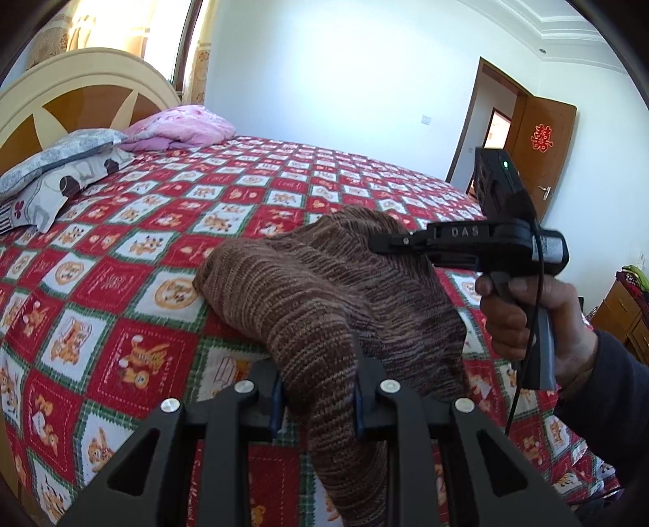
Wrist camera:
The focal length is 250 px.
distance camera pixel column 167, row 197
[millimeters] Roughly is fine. 458 millimeters
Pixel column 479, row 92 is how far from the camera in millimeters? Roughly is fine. 2710 millimeters
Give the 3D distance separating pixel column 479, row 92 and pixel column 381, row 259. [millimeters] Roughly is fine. 4899 millimeters
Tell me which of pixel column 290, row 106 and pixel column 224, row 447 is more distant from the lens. Pixel column 290, row 106
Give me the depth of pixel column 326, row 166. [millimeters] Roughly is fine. 893 millimeters
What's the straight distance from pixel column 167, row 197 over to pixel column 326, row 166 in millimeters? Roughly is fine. 621 millimeters
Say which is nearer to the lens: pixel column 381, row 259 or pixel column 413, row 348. Pixel column 413, row 348
